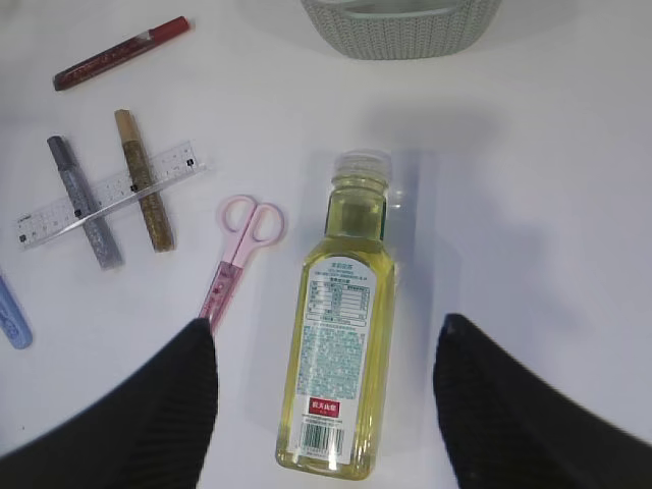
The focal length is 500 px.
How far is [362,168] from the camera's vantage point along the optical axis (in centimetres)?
33.7

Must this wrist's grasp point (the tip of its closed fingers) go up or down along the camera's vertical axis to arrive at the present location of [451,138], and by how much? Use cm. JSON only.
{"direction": "up", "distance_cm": 9.2}

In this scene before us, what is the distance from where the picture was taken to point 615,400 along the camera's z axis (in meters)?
0.324

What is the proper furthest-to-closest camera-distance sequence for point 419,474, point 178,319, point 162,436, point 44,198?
point 44,198 → point 178,319 → point 419,474 → point 162,436

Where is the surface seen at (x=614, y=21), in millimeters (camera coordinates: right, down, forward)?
(216, -154, 380)

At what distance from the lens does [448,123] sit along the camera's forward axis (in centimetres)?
38.4

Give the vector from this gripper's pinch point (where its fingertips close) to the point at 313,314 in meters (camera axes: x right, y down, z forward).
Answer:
(-0.008, 0.029, 0.186)

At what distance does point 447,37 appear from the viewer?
0.356m

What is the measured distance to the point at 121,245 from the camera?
406 mm

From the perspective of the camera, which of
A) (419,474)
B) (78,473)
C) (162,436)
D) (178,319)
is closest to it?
(78,473)

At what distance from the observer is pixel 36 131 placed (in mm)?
445

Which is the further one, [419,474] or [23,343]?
[23,343]

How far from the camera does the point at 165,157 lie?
0.411 meters

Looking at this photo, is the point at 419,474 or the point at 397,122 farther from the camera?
the point at 397,122

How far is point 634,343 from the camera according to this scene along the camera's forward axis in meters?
0.329

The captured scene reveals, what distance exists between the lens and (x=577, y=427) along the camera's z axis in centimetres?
7.3

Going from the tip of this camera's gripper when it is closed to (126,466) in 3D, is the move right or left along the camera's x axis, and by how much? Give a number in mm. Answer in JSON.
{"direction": "left", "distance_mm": 26}

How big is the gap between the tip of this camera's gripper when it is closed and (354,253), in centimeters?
19.3

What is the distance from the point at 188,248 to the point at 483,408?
0.336 meters

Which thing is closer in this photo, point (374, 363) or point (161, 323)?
point (374, 363)

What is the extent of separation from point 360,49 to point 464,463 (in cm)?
33.6

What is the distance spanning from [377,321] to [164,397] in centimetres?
22.9

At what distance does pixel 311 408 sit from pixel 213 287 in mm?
129

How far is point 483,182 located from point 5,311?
0.386 meters

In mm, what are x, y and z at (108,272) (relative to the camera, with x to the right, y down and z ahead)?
(-176, 37, 403)

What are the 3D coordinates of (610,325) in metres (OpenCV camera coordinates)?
(0.187, 0.066, 0.334)

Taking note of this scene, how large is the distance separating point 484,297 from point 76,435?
0.315 metres
